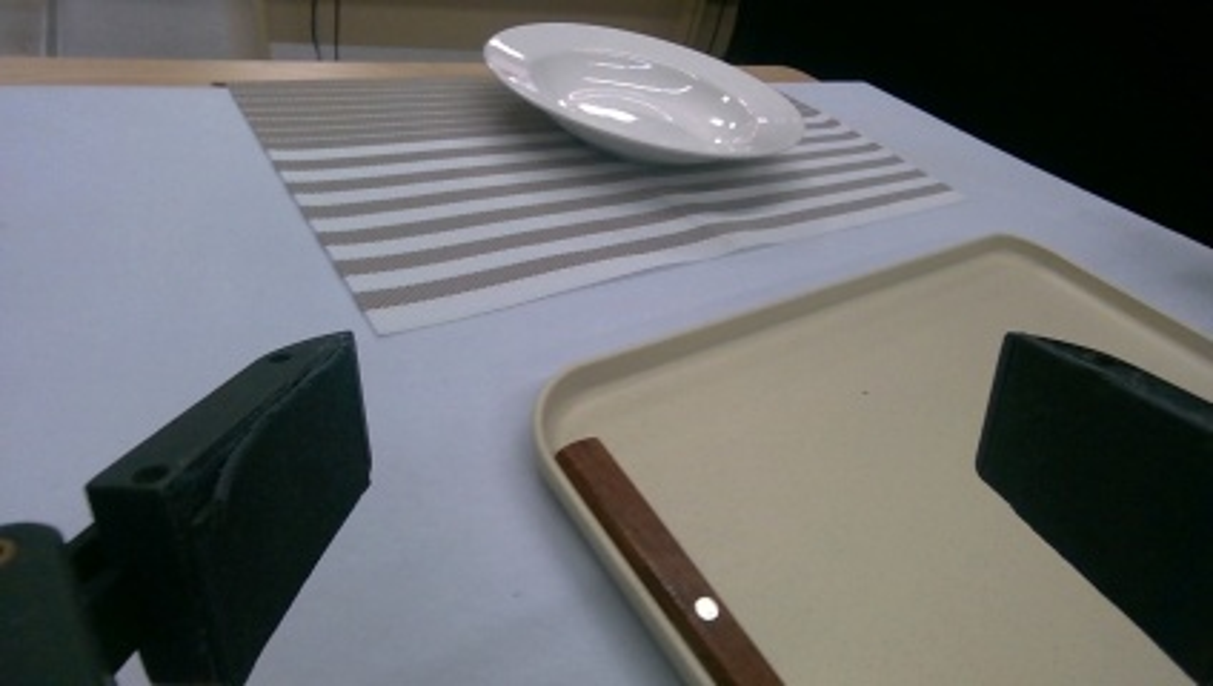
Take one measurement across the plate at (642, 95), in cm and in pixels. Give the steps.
Real size ≈ 20.1 cm
Edges: (484, 58), (798, 137)
Apparent size = √((798 - 484)² + (137 - 58)²) = 324 px
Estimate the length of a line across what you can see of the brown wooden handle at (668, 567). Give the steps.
Real size ≈ 1.3 cm
Edges: (646, 584), (685, 555)
Apparent size = √((685 - 646)² + (584 - 555)²) = 49 px
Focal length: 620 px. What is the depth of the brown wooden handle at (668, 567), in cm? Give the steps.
Distance = focal length × real size / apparent size = 620 × 1.3 / 49 = 16.4 cm
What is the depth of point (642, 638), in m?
0.161
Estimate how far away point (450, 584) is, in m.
0.161
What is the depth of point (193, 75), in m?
0.403
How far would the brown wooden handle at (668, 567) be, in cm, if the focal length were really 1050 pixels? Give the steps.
Distance = focal length × real size / apparent size = 1050 × 1.3 / 49 = 27.9 cm
